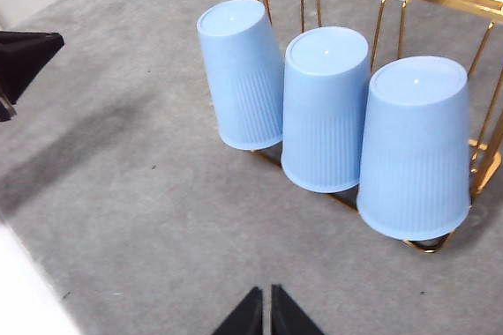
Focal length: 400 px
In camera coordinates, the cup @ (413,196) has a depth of 26.8 centimetres.
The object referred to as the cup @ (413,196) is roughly 12.7 centimetres long.
